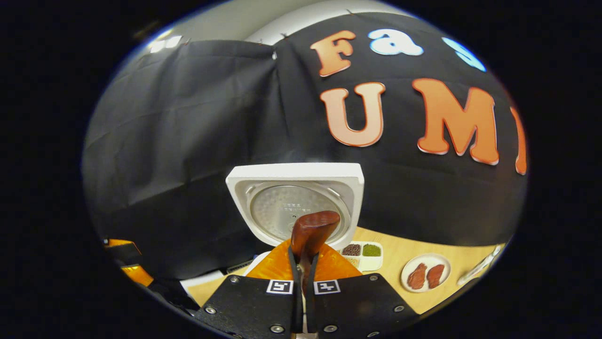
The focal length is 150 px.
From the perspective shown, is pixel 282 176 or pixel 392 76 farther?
pixel 392 76

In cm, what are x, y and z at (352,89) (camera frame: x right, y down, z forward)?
(22.2, -41.9, 54.7)

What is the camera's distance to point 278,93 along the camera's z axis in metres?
0.830

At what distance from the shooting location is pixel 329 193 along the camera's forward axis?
0.229 m

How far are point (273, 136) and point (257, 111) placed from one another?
18.7 centimetres

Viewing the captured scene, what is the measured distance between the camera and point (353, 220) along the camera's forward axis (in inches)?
9.81

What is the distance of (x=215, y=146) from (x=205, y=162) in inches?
3.95

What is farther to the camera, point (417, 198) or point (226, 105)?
point (226, 105)

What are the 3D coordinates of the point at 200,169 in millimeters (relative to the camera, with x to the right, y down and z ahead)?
(-471, -20, 586)

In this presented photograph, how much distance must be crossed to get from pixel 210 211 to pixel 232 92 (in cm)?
71.4

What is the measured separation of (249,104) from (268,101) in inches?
5.11

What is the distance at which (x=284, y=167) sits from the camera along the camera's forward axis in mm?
231

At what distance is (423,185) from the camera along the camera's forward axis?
450 millimetres

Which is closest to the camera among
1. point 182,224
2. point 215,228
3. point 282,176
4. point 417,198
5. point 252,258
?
point 282,176

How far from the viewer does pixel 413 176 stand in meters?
0.479

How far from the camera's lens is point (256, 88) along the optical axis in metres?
0.729

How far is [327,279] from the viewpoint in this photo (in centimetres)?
7.0

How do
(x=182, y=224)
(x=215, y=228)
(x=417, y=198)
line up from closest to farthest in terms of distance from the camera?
(x=417, y=198) < (x=182, y=224) < (x=215, y=228)

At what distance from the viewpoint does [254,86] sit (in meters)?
0.719

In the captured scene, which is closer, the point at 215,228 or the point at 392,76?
the point at 392,76

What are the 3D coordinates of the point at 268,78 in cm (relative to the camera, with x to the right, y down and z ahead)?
(-21.4, -67.5, 76.9)

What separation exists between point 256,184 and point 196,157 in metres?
0.521

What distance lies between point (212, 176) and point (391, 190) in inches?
32.14
